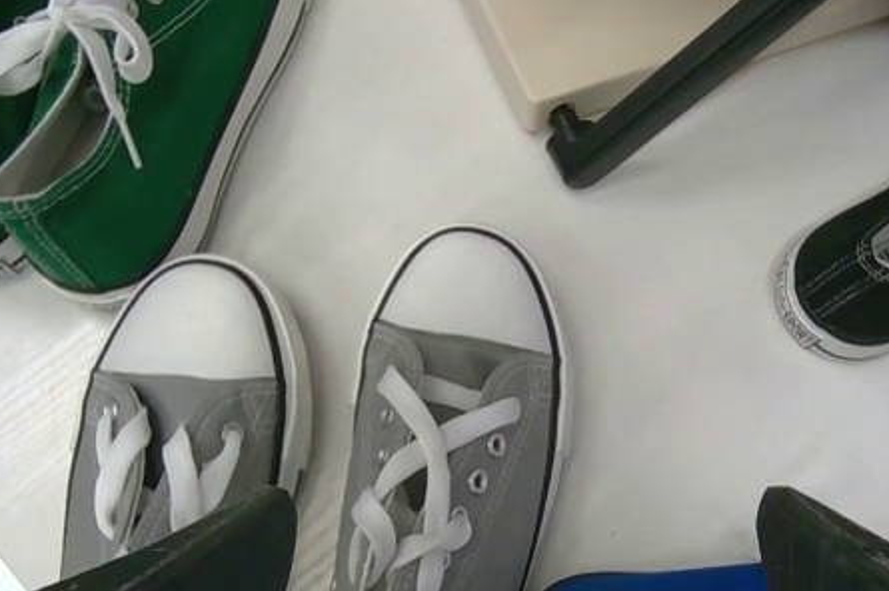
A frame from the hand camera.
> If the screen darkens row by row starting at the bottom, which of the grey shoe @ x=448, y=500 or the white toe cap @ x=466, y=284 goes dark first?
Options: the white toe cap | the grey shoe
the grey shoe
> If a robot told to pick up whichever of the white toe cap @ x=466, y=284 or the green shoe @ x=88, y=200 is on the right grabbed the wrong one, which did it grab?
Options: the green shoe | the white toe cap
the green shoe
> Imagine looking back at the camera from the far side of the scene. Would the green shoe @ x=88, y=200 be on your right or left compared to the grey shoe @ x=448, y=500?
Options: right | left
right
